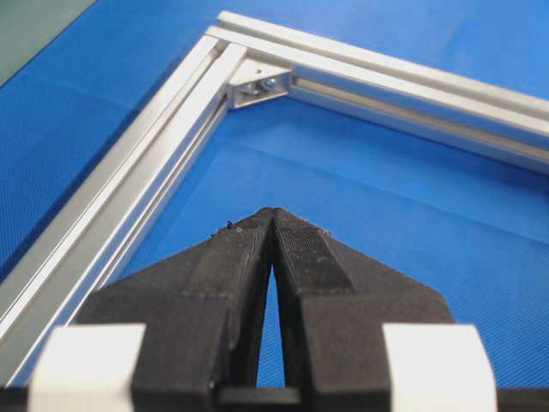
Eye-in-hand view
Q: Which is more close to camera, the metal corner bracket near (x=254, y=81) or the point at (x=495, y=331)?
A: the point at (x=495, y=331)
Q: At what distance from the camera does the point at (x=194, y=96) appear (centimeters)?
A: roughly 29.8 cm
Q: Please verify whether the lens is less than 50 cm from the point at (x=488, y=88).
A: yes
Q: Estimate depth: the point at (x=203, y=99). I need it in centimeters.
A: roughly 29.6 cm
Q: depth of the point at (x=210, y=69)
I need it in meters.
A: roughly 0.311 m
